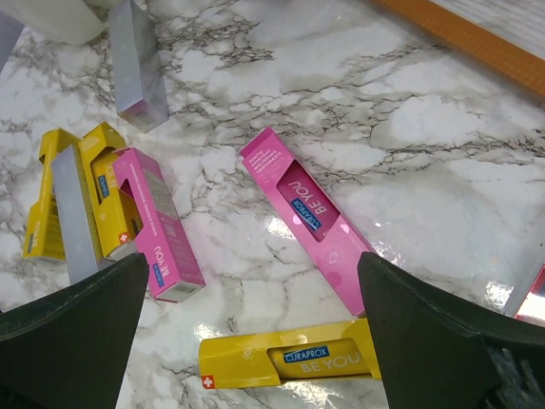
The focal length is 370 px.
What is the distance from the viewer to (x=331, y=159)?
0.321 meters

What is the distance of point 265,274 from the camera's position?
0.315 meters

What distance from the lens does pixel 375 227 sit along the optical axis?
0.288 metres

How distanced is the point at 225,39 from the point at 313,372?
356mm

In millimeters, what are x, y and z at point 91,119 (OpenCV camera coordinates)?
(-239, -112, 488)

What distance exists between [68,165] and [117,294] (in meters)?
0.344

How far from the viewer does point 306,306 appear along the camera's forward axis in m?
0.291

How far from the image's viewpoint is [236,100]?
38.8cm

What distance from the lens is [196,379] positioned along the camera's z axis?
0.312m

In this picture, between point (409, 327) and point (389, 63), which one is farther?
point (389, 63)

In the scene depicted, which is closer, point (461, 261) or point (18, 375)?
point (18, 375)

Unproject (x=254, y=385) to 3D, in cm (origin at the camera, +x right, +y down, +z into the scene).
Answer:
(-1.3, 12.6, 25.6)

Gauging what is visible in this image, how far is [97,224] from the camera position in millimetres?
367

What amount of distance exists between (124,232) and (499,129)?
324mm

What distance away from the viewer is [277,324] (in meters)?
0.297

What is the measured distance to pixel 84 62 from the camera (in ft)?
1.766

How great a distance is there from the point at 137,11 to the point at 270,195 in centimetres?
32.6

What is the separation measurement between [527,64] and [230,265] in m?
0.268

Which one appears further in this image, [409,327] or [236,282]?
[236,282]

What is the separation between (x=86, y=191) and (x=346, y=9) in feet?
1.050

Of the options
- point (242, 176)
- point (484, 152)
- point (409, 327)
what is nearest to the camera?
point (409, 327)

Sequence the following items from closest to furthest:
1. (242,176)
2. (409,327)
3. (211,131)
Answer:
(409,327), (242,176), (211,131)

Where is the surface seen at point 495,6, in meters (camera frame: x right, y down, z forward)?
(0.177, -0.158, 0.300)
